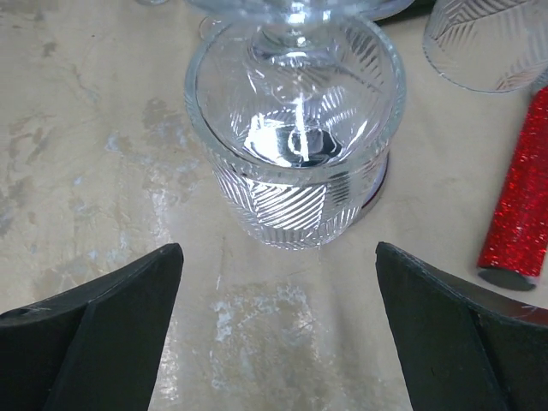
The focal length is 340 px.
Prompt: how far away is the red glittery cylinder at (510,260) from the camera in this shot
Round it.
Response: around 24 cm

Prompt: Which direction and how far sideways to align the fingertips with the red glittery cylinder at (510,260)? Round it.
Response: right by 16 cm

